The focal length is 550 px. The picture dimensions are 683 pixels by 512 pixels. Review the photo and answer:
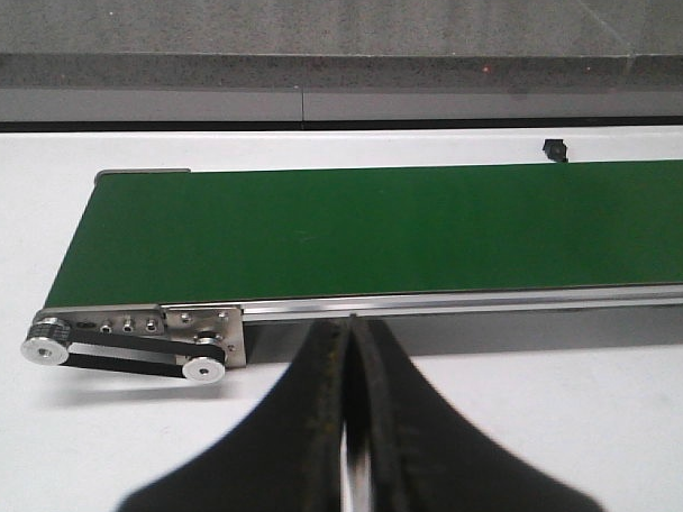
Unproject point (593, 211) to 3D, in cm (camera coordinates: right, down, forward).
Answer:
(20.4, -3.6, 44.5)

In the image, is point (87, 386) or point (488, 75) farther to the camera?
point (488, 75)

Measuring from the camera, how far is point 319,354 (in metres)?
0.10

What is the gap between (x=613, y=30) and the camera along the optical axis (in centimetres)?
64.5

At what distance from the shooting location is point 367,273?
39.4 centimetres

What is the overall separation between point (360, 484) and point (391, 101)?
58.8 cm

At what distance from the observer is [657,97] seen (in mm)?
654

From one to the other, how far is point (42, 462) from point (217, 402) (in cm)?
11.2

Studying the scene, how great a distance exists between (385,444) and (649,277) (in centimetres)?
38.3

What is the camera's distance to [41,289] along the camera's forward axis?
0.47 metres

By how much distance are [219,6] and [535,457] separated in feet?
2.00

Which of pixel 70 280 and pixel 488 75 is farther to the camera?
pixel 488 75

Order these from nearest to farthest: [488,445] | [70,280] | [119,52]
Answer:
1. [488,445]
2. [70,280]
3. [119,52]

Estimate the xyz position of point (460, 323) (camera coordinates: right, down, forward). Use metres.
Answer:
(0.097, 0.055, 0.451)

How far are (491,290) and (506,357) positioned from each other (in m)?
0.07

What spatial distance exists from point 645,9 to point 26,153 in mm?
771

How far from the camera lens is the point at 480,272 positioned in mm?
396

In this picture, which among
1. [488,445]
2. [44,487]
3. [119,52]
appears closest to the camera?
[488,445]

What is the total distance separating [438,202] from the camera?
0.45 metres

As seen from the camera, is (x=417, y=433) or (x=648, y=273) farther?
(x=648, y=273)

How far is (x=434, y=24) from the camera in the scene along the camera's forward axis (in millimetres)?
654

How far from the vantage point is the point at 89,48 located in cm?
58.4

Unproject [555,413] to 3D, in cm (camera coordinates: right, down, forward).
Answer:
(15.1, 11.1, 39.5)
